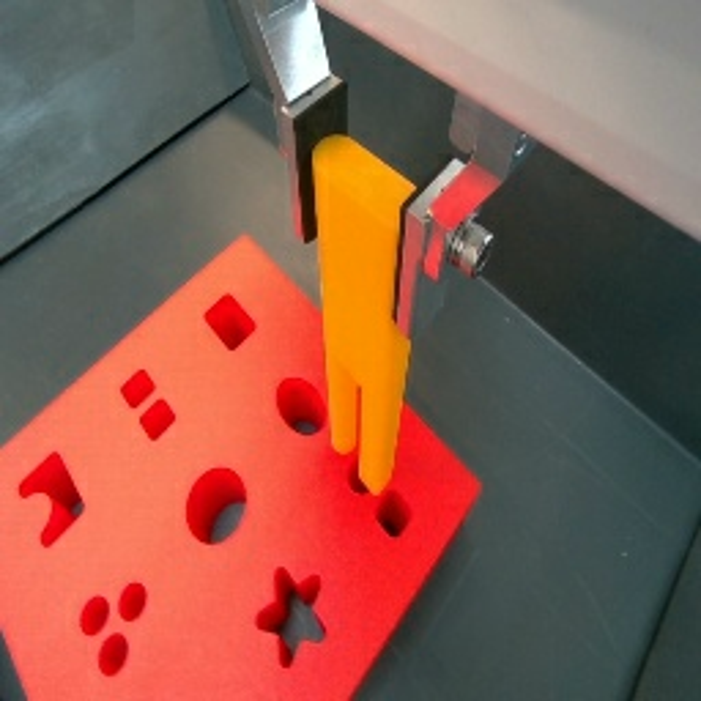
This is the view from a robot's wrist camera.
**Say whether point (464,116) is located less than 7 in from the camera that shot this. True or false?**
True.

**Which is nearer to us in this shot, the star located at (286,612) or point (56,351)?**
star located at (286,612)

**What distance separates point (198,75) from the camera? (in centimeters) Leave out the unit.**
48.4

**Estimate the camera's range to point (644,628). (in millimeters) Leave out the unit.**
268

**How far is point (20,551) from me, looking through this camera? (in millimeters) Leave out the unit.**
244

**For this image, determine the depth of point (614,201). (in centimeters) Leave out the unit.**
27.8

